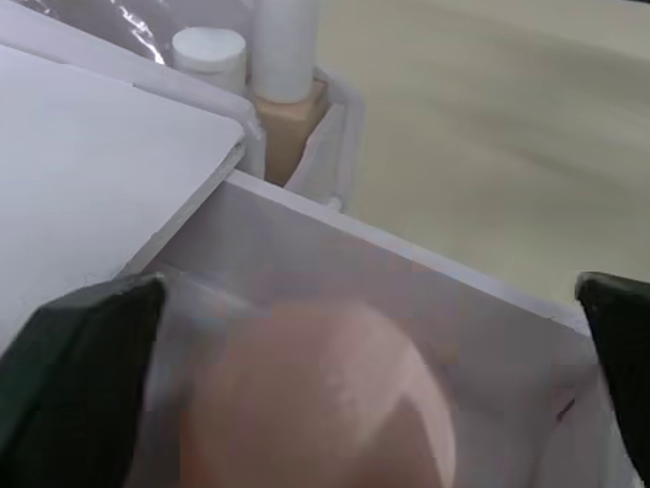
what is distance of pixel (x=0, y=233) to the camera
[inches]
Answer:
4.0 in
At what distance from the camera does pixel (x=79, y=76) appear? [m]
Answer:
0.139 m
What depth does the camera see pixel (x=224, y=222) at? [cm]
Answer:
13.2 cm
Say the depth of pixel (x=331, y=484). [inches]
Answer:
3.5 in
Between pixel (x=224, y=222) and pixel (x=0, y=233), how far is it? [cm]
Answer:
4.6 cm
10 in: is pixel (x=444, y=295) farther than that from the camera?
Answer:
No
